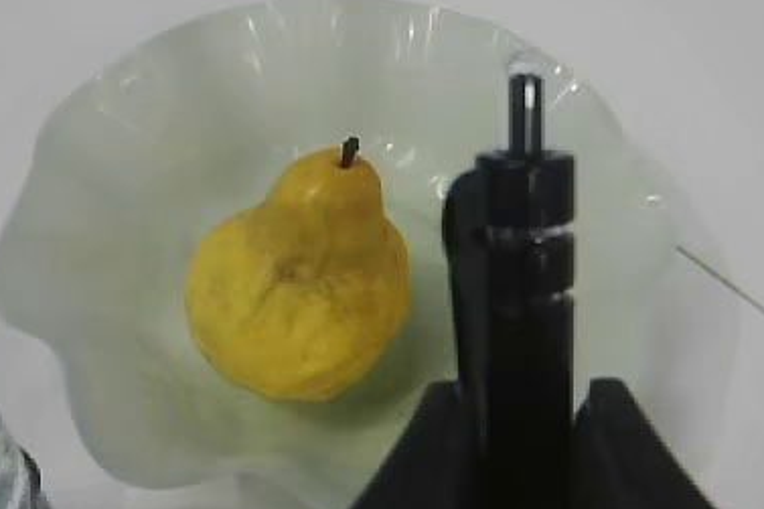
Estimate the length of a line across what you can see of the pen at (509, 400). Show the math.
True size ~ 1.2 cm
Opposite edges: (463, 400), (572, 400)
Apparent size = 572 - 463 = 109 px
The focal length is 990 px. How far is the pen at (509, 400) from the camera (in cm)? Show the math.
Distance from the camera = focal length * true size / apparent size = 990 * 1.2 / 109 = 10.9 cm
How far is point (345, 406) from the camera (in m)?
0.347
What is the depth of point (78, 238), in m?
0.333
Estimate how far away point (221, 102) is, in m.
0.388
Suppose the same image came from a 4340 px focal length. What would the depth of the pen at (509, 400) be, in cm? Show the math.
Distance from the camera = focal length * true size / apparent size = 4340 * 1.2 / 109 = 47.8 cm
